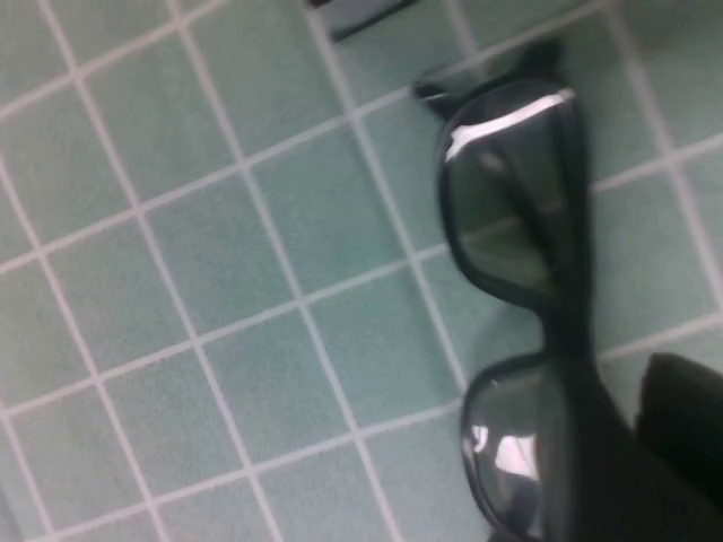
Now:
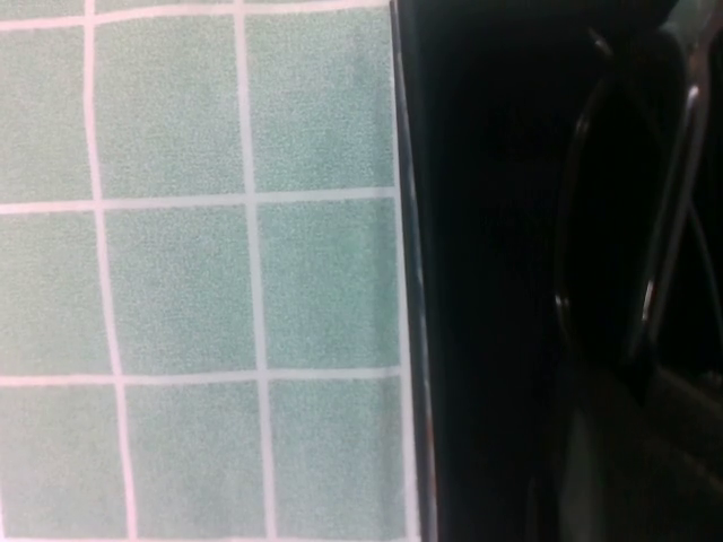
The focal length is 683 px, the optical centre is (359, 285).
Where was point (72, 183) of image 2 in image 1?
out of view
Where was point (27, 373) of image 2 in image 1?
out of view
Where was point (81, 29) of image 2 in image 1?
out of view
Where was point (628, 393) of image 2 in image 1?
on the gripper
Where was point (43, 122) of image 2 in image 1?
out of view
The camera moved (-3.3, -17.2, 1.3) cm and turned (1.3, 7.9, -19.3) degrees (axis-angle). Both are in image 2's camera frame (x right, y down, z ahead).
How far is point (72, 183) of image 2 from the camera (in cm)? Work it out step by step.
In image 1: out of view, so can't triangulate
Depth ≈ 20.4 cm
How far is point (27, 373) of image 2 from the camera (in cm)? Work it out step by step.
In image 1: out of view, so can't triangulate
Depth ≈ 21.1 cm
